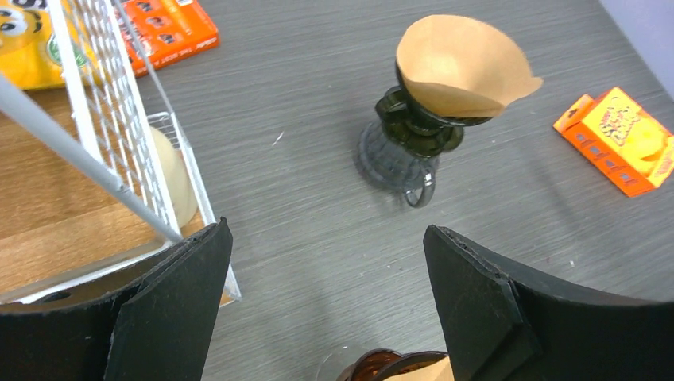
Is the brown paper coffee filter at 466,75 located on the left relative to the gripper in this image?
No.

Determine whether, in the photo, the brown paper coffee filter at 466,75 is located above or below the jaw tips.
Above.

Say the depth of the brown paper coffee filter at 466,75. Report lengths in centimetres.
32.7

